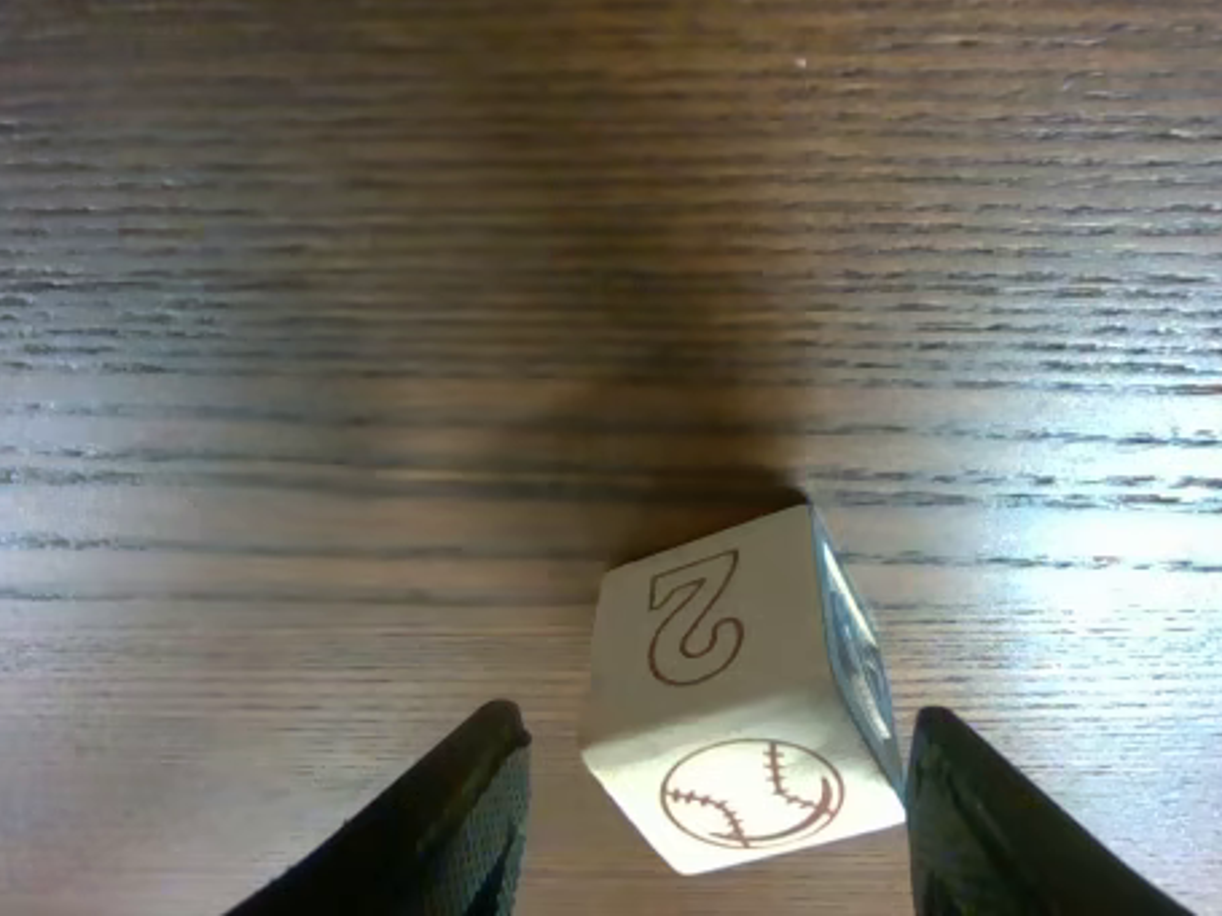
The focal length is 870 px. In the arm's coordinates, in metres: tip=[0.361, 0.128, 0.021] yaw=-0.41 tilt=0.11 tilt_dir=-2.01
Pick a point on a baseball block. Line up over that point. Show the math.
Baseball block: at (734, 715)
Spot straight below the gripper: (710, 749)
Error right in the image ≈ 0.003 m
Error up in the image ≈ 0.007 m
Image right, in the arm's axes = (cos(yaw), sin(yaw)) = (cos(-0.41), sin(-0.41)) = (0.917, -0.399)
Image up, in the arm's axes = (-sin(yaw), cos(yaw)) = (0.399, 0.917)
Move = error right · image right + error up · image up = 0.003 · (0.917, -0.399) + 0.007 · (0.399, 0.917) = (0.006, 0.005) m
Target = tip + move = (0.361, 0.128) + (0.006, 0.005) = (0.367, 0.133) m
Length of the move = √(0.006² + 0.005²) = 0.008 m
Already lined up (within 0.02 m)? 0.008 < 0.02, so yes
